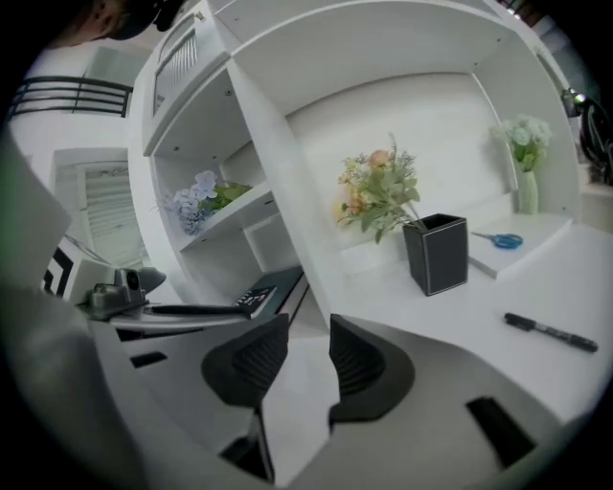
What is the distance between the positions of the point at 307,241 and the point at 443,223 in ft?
0.84

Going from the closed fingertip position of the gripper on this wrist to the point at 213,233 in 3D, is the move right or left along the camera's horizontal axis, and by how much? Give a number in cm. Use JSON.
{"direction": "left", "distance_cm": 18.9}

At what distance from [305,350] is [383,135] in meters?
0.51

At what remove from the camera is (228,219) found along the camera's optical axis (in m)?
0.21

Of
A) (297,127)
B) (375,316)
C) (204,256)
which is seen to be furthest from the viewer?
(297,127)

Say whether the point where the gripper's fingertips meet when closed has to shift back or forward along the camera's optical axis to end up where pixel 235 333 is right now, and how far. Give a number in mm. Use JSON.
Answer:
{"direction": "back", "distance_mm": 46}

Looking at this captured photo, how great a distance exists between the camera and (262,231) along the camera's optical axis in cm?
45.3

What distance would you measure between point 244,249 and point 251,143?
336 mm

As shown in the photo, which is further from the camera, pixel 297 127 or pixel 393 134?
pixel 297 127

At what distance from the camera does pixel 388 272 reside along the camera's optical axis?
0.34 m

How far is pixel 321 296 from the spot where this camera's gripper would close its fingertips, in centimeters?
8.7

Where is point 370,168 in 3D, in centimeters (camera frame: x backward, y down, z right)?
(-25.8, -15.1, 12.1)

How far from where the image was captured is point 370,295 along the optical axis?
0.944 feet

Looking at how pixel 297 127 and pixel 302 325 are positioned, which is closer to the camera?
pixel 302 325

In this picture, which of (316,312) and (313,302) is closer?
(316,312)

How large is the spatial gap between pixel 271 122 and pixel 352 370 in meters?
0.32

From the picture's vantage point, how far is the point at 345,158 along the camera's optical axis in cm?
33.9

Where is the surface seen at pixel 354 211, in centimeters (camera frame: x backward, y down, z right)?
(-30.6, -7.1, 9.9)

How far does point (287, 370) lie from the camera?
175mm

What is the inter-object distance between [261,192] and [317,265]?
0.386 ft

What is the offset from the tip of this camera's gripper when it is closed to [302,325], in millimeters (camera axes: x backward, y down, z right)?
(-155, 107, -7)

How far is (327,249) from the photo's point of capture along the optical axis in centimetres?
27.0

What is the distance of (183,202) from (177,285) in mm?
895

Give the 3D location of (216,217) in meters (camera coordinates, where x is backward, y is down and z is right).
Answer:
(-0.194, -0.040, -0.139)

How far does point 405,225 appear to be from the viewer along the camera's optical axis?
253 millimetres

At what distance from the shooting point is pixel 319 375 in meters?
0.16

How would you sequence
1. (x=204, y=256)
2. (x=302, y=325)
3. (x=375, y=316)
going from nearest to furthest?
(x=375, y=316) < (x=302, y=325) < (x=204, y=256)
